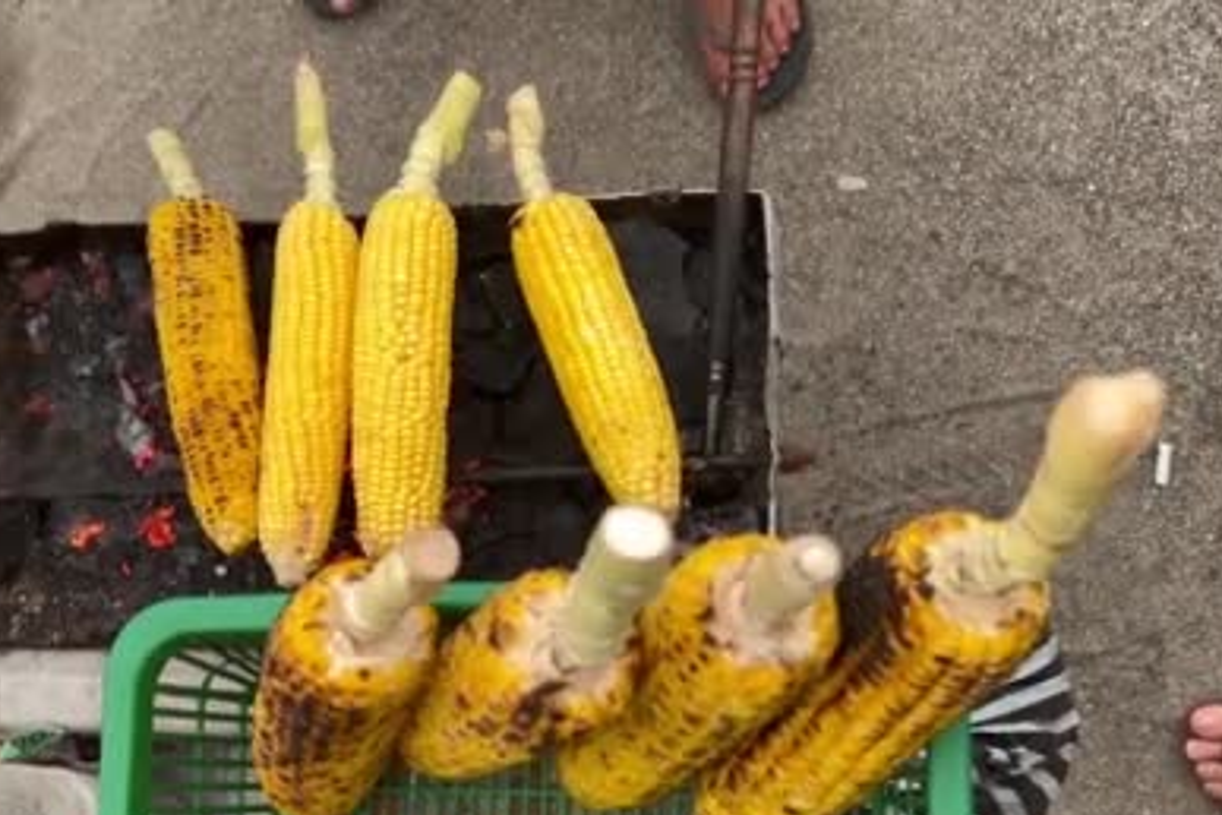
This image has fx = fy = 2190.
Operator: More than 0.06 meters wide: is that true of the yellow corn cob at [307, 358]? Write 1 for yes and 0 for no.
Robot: 0
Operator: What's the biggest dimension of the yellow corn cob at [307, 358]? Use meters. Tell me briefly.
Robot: Around 0.27 meters long.
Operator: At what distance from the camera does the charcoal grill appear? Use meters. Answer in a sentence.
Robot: It's 1.28 meters away.
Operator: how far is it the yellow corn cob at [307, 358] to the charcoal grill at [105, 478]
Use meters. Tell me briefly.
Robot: 0.21 meters or so.
